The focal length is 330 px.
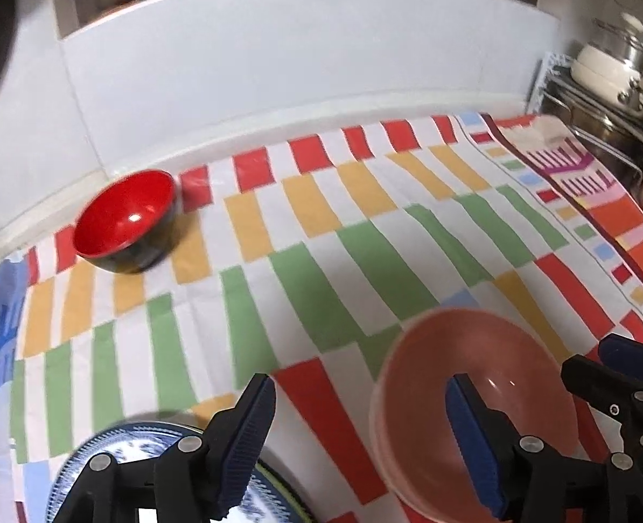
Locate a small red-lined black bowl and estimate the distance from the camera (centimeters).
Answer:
[130,218], 30.0 centimeters

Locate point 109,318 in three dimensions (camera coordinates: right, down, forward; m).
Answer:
(-0.196, 0.046, 0.254)

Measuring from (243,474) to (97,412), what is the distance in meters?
0.206

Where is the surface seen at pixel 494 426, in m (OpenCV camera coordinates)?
(0.047, 0.045, 0.073)

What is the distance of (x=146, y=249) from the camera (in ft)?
0.840

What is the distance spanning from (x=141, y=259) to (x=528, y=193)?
426 mm

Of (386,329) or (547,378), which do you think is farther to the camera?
(386,329)

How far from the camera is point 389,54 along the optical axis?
365 mm

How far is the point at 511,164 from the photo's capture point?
389 mm

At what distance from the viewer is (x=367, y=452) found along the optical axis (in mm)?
177

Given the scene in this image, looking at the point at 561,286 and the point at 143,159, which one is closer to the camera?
the point at 561,286

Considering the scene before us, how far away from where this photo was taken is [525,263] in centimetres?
27.2

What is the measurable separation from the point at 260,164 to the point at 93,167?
21.3cm

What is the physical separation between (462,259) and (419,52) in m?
0.301

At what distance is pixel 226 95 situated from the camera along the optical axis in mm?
341

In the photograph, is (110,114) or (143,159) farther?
(143,159)

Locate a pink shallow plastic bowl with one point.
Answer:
(423, 413)

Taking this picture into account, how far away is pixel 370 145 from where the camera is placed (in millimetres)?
397

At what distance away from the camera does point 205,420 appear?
0.195 metres
